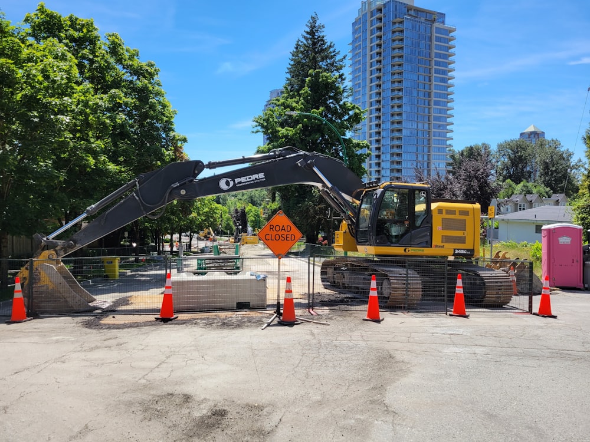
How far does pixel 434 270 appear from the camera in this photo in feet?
37.6

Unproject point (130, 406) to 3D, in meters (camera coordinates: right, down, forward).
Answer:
(-1.94, 2.19, 4.66)

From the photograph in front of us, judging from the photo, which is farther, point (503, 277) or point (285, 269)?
point (285, 269)

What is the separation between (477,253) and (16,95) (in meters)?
15.3

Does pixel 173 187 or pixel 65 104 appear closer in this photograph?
pixel 173 187

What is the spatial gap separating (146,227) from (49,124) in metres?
22.3

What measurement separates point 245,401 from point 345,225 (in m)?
9.32

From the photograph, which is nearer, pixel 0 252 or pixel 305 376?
pixel 305 376

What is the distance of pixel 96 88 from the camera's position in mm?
20406

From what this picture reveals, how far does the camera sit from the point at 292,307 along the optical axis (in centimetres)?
877

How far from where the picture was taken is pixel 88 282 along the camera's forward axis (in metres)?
11.5

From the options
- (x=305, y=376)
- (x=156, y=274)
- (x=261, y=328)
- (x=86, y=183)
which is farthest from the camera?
(x=86, y=183)

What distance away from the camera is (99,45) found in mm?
20359

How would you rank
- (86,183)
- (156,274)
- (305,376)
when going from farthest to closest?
(86,183)
(156,274)
(305,376)

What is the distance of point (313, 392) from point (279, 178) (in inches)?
290

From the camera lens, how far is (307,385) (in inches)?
209

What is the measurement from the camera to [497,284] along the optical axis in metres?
11.0

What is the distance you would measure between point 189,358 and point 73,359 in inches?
72.3

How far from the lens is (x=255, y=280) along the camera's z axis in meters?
10.2

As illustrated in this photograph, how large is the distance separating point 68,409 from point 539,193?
80.5 meters

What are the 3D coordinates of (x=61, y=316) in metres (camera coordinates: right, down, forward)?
(-5.62, 2.29, 9.48)

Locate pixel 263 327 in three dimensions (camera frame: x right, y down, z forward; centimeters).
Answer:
(-66, 224, 831)

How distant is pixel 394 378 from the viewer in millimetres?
5578
